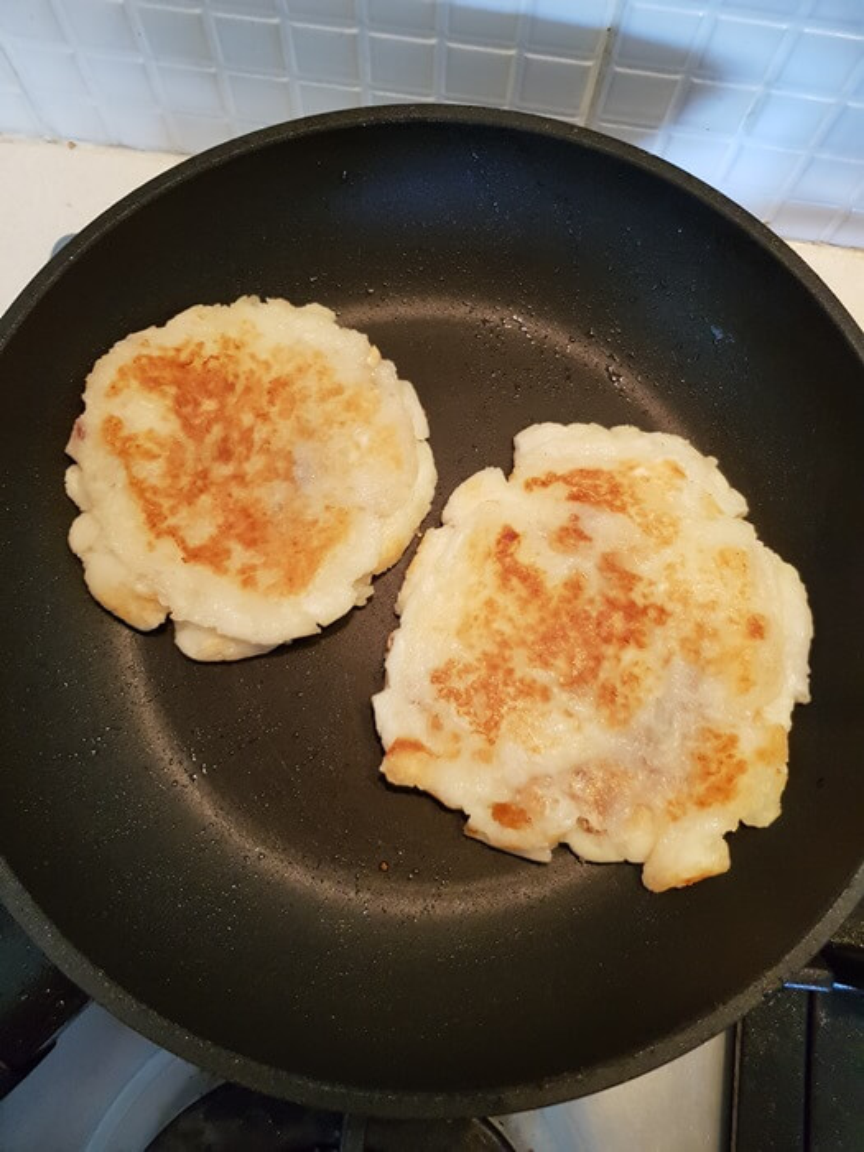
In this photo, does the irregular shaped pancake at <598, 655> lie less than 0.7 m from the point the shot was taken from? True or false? True
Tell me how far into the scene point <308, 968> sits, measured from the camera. Depth: 0.424 m.
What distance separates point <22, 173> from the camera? The camera is 0.477 m from point <22, 173>.
